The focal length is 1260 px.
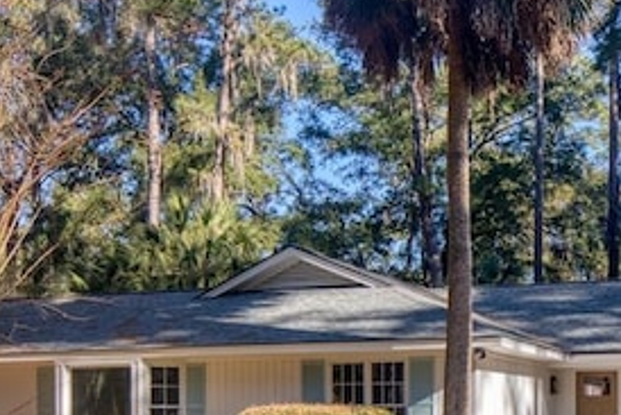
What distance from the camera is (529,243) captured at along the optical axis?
38.0 metres

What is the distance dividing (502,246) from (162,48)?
1589 centimetres

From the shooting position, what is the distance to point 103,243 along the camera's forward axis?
30.8 metres

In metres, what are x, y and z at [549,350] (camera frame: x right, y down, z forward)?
(3.77, 2.26, 19.78)

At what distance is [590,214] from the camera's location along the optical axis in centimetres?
3792

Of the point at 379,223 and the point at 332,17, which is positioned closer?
the point at 332,17

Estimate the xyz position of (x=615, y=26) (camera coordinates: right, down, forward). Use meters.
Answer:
(7.93, -4.73, 32.22)

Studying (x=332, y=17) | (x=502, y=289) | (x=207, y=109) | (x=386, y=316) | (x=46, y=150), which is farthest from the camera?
(x=207, y=109)

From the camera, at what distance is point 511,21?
1564 centimetres

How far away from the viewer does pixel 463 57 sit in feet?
53.4

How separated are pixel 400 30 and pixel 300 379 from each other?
600 centimetres

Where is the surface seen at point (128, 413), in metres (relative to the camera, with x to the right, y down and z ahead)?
(-2.83, 3.23, 20.47)

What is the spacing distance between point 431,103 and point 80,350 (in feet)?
64.8

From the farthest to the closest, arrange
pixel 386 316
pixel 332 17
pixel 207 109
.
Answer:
1. pixel 207 109
2. pixel 386 316
3. pixel 332 17

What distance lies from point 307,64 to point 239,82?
209 cm

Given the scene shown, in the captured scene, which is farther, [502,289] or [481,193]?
[481,193]

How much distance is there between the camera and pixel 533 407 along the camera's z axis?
20.5 meters

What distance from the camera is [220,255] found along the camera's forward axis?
27037 millimetres

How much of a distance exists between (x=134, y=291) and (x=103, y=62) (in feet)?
29.5

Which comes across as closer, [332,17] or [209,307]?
[332,17]

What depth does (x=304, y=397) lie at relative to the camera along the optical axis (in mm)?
19398

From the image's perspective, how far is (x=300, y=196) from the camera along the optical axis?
39428 mm

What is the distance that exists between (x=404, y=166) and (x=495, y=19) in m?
22.9
